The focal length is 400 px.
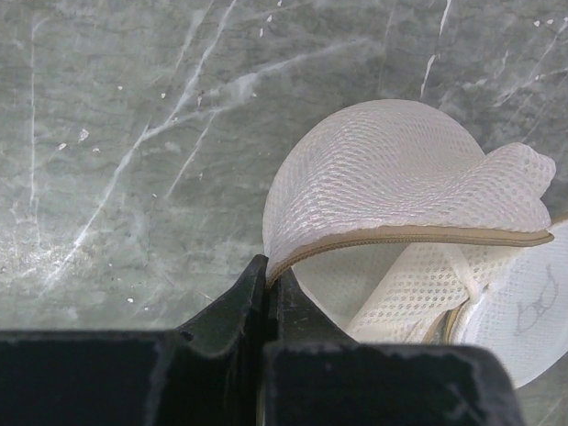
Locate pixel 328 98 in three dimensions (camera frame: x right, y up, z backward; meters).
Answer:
(0.028, 0.071, -0.247)

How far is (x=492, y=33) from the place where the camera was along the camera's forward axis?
10.30 inches

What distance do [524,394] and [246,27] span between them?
37.0cm

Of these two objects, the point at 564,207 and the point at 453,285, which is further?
the point at 564,207

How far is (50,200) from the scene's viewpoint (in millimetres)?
225

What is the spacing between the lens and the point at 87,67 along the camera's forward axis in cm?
21.5

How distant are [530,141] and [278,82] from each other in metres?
0.192

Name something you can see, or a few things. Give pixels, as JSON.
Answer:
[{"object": "laundry bag", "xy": [396, 164]}]

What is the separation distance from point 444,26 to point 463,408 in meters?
0.276

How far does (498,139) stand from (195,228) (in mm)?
220

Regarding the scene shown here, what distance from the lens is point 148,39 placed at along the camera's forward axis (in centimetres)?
21.8

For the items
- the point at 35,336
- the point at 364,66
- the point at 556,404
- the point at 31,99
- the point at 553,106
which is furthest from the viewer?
the point at 556,404

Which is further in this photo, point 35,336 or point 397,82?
point 397,82

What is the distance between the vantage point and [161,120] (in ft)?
0.751

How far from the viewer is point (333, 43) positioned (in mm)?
241

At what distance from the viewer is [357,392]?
0.102ft

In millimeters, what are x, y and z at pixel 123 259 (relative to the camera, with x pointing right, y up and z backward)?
(-97, -28, -241)

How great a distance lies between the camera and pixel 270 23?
0.230 meters
